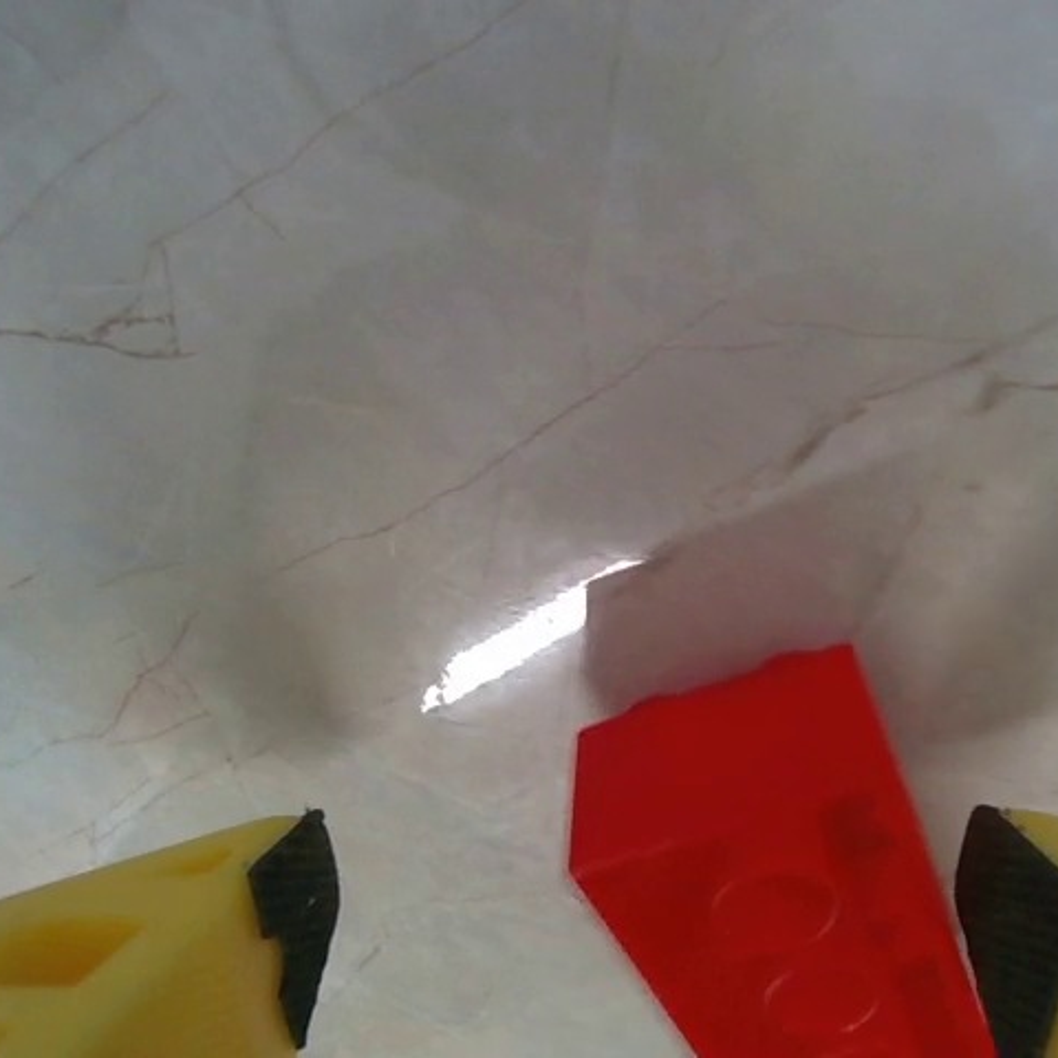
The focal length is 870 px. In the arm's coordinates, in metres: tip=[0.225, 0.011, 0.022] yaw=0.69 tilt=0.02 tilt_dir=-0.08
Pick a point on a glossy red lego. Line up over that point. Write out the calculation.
Glossy red lego: pixel (785, 882)
Where the gripper would land: (644, 858)
Error right in the picture ≈ 0.012 m
Error up in the picture ≈ 0.007 m, ignoring height (the point only appears below the landing spot because of the viewpoint)
Picture right, in the arm's axes = (cos(yaw), sin(yaw)) = (cos(0.69), sin(0.69)) = (0.771, 0.637)
Picture up, in the arm's axes = (-sin(yaw), cos(yaw)) = (-0.637, 0.771)
Move = error right × picture right + error up × picture up = 0.012 × (0.771, 0.637) + 0.007 × (-0.637, 0.771) = (0.005, 0.013) m
New position = tip + move = (0.225, 0.011) + (0.005, 0.013) = (0.230, 0.024) m
Distance to move = √(0.005² + 0.013²) = 0.014 m
Lined up before moving (within 0.02 m)? 0.014 < 0.02, so yes
